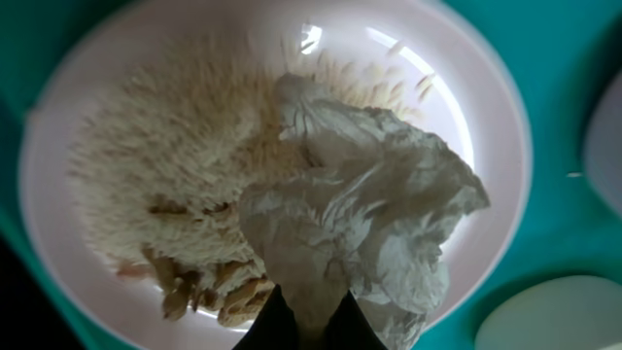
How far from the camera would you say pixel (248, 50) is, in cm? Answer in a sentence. Pixel (248, 50) appears at a camera distance of 10.1 cm.
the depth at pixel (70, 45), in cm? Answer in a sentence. The range from the camera to pixel (70, 45) is 9.7 cm.
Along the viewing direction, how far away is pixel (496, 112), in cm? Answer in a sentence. The distance between the lens and pixel (496, 112) is 11.6 cm.
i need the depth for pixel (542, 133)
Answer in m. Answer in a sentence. The depth of pixel (542, 133) is 0.135 m.
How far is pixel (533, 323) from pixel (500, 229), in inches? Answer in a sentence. The actual distance between pixel (533, 323) and pixel (500, 229) is close to 3.1 in.
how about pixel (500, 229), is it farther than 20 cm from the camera no
